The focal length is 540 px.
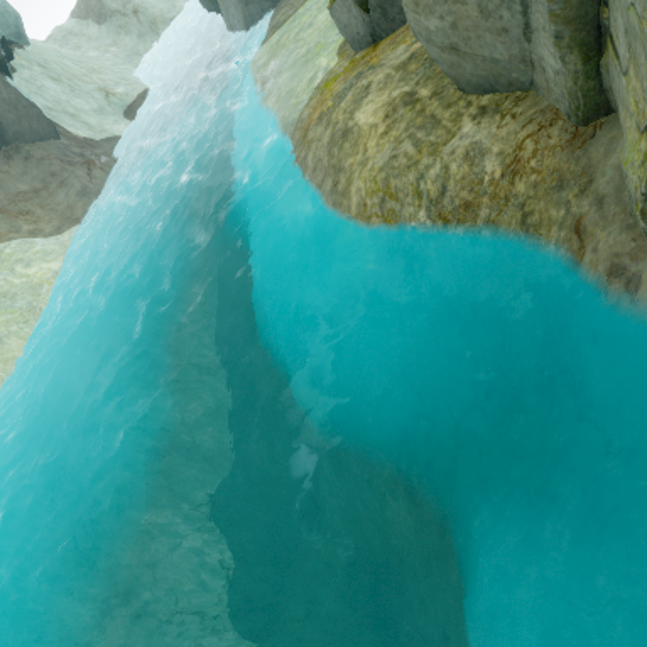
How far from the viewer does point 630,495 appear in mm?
7375

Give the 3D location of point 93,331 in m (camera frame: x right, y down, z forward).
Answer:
(-10.64, 0.43, 23.80)

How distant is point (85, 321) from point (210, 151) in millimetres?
17471

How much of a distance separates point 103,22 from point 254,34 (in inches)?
1425

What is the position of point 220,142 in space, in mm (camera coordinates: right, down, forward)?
(-7150, -11847, 37327)

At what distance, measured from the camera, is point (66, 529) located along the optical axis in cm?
1711

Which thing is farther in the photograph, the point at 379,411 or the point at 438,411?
the point at 379,411

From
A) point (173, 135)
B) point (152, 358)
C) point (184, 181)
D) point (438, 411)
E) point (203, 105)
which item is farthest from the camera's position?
point (203, 105)

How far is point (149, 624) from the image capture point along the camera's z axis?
1545 centimetres

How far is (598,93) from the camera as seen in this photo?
27.0ft

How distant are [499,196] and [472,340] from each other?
8.46ft

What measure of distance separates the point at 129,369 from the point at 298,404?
31.4 feet

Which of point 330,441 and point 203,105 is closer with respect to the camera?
point 330,441

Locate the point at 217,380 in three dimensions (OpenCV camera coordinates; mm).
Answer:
(-4664, 2551, 22758)

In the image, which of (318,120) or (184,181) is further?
(184,181)

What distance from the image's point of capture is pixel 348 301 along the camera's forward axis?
13328mm

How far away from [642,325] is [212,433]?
53.3 feet

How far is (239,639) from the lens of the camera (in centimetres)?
1521

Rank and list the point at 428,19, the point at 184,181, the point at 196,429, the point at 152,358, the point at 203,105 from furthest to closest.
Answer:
the point at 203,105, the point at 184,181, the point at 152,358, the point at 196,429, the point at 428,19

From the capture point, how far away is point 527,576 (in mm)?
7958

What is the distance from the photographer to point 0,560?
16311 millimetres

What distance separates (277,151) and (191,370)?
395 inches

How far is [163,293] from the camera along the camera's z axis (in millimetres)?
26267
